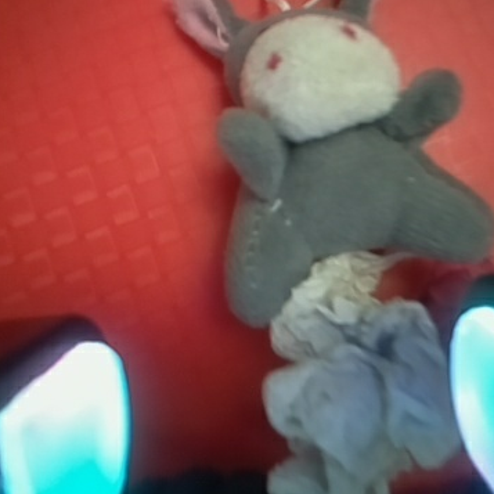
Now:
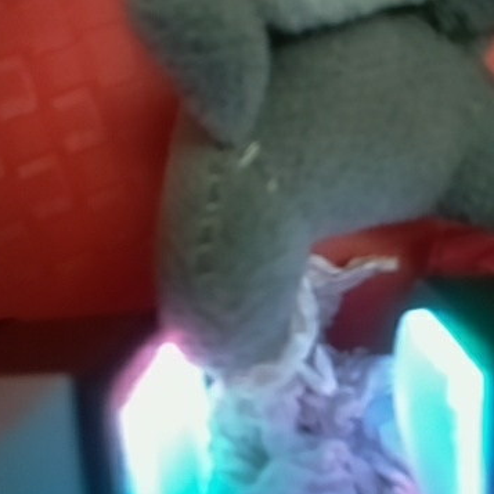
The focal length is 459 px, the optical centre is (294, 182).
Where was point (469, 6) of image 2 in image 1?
[401, 122]
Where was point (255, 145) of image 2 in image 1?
[279, 200]
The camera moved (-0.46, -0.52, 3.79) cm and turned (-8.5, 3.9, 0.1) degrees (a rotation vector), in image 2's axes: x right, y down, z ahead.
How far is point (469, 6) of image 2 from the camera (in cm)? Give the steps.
In image 1: (401, 122)
Lens distortion: small
Without the rotation = (401, 122) rotated by (8.5, -3.9, -0.1) degrees = (371, 52)
Parallax in x = 371 - 469 = -98 px
Pixels from centre = 371 - 294 = 77 px
Depth = (focal length * move right - pixels from centre * move ahead) / parallax = (459 * (-0.46) - 77 * 3.79) / (-98) = (-211.14 - 291.83) / (-98) = -502.97 / (-98) = 5.1 cm
